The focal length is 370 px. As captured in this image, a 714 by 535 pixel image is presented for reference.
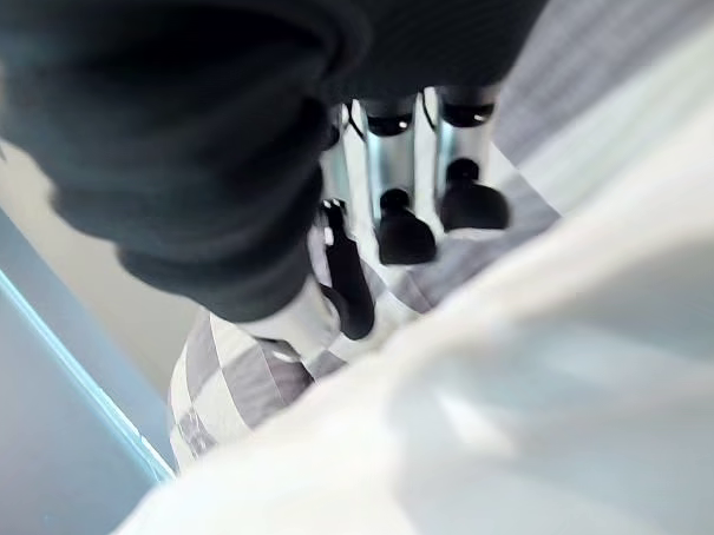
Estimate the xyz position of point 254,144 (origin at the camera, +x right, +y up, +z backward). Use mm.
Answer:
(-18, 21, -64)

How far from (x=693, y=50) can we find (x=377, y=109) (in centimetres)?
18.6

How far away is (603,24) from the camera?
22.4 centimetres

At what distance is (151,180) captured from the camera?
0.06 metres

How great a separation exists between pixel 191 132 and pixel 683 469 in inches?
5.84

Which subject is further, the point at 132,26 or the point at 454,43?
the point at 454,43

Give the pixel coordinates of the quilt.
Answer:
[538,380]

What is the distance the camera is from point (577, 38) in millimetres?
231

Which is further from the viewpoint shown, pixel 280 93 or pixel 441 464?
pixel 441 464

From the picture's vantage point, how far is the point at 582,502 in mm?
110

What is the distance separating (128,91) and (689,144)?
0.26m

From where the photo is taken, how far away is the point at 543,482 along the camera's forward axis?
119mm

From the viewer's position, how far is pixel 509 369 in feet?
0.51

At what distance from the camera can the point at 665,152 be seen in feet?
0.69

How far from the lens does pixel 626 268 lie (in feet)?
0.53

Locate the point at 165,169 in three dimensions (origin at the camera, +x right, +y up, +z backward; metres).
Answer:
(-0.031, 0.016, -0.059)

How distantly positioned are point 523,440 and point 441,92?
0.12 meters

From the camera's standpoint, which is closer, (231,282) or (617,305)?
(231,282)

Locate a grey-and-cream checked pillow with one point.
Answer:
(227, 380)
